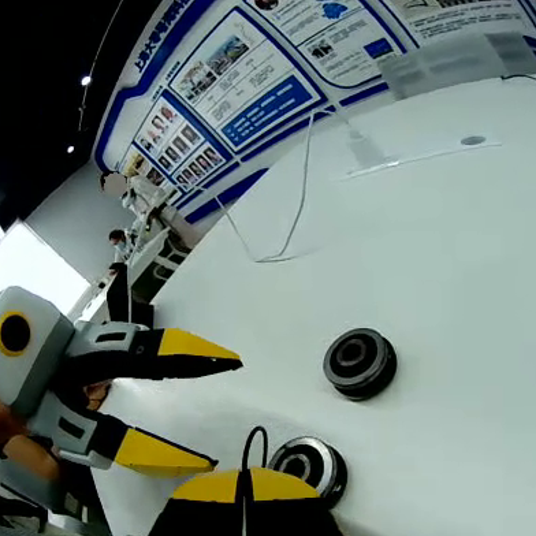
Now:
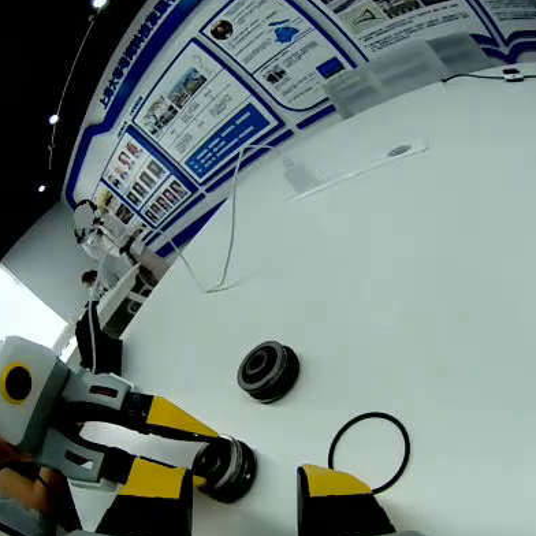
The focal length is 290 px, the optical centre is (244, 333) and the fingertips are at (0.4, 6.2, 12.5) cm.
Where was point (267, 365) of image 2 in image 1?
[366, 358]
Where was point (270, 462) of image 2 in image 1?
[366, 473]
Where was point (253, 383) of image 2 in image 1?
[348, 377]
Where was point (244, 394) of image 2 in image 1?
[329, 387]
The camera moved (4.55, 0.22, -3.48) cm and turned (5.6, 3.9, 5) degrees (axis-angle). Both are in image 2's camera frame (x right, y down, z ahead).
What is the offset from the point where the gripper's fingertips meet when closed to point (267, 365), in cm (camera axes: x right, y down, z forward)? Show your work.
Match in image 1: (366, 358)
Lens distortion: too large to triangulate
Depth ≈ 19.1 cm
Right of the camera = (x − centre x) × depth / focal length = (267 − 244) × 19.1 / 290 = 1.5 cm
Down from the camera = (y − centre y) × depth / focal length = (365 − 333) × 19.1 / 290 = 2.1 cm
From the fingertips = (right, down, depth) − fingertips = (1.5, 2.1, 19.1) − (0.4, 6.2, 12.5) = (1.1, -4.1, 6.6) cm
Between the fingers? no
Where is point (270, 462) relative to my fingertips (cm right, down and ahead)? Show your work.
Match in image 1: (366, 473)
Lens distortion: too large to triangulate
Depth ≈ 16.1 cm
Right of the camera ≈ 1.5 cm
Down from the camera ≈ 7.8 cm
From the fingertips = (right, down, depth) − fingertips = (1.5, 7.8, 16.1) − (0.4, 6.2, 12.5) = (1.1, 1.6, 3.6) cm
Between the fingers? no
